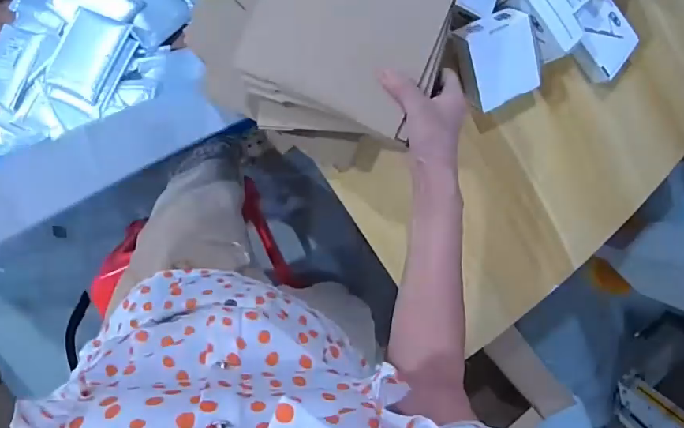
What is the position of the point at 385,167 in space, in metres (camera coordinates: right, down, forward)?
(0.055, -0.057, 0.611)

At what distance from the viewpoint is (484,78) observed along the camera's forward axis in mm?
557

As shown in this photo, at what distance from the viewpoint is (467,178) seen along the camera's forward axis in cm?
63.5

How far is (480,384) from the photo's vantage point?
1524 mm

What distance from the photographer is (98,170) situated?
48.7cm

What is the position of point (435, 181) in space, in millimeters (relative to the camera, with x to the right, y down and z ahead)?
(88, -29, 452)

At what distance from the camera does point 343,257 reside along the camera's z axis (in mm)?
1420

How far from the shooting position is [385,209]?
616 millimetres

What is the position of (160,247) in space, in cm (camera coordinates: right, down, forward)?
(-22.1, 4.5, 57.4)

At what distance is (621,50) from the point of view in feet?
1.952

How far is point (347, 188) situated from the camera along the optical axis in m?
0.613

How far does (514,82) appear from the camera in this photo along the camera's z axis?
0.573 m
